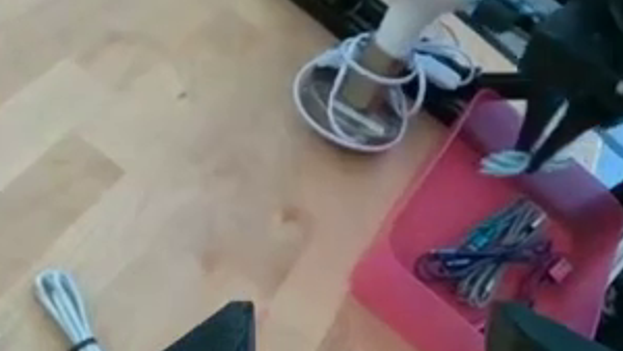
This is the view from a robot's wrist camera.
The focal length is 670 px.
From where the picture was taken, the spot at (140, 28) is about 57 cm away.
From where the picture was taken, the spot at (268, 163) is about 56 cm away.
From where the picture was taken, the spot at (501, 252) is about 60 cm away.
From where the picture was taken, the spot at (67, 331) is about 40 cm away.
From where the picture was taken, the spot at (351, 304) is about 52 cm away.
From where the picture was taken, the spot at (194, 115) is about 55 cm away.
